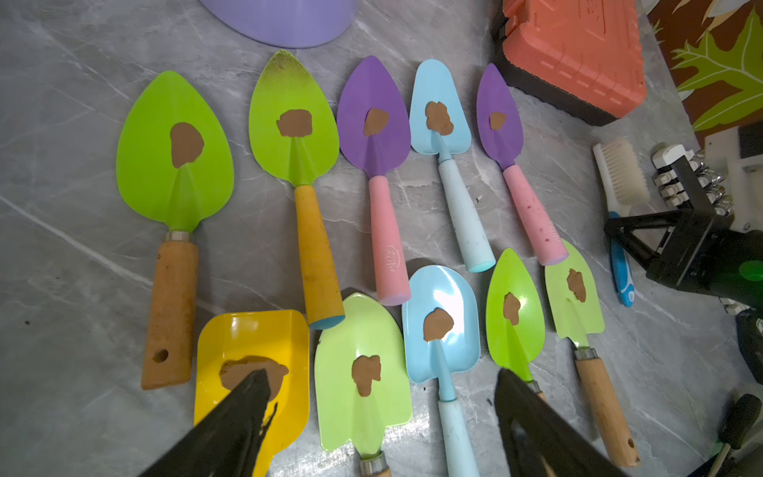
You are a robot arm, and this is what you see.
[request] If this photo were turned upside down, would the green trowel at (x=514, y=313) show up to the right or left of the light-green trowel at (x=363, y=412)?
[reply] left
[request] Suppose a caption reads 'the light-green trowel at (x=363, y=412) appears on the right side of the green trowel at (x=514, y=313)'. Is the caption correct?
[reply] no
